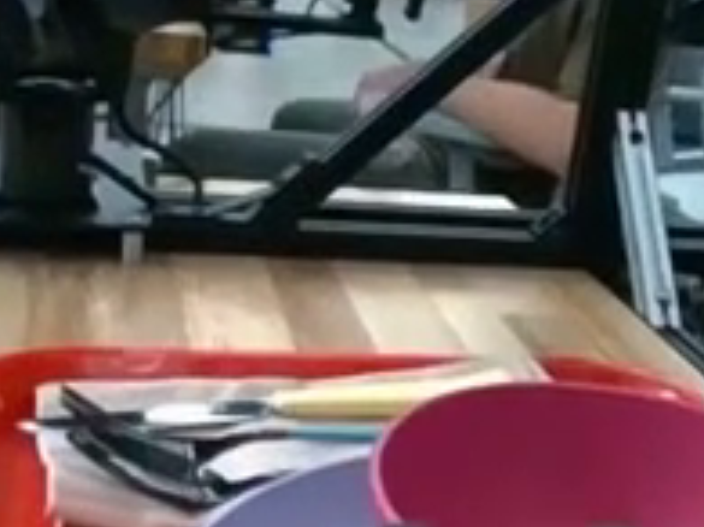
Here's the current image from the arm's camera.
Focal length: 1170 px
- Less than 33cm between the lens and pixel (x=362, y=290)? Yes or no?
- no
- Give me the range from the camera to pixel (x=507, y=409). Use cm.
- 37cm
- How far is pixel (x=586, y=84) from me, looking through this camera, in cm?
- 80cm
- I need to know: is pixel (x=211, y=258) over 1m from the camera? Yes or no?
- no
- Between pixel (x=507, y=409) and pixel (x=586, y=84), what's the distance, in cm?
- 47cm
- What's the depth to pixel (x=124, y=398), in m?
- 0.51m
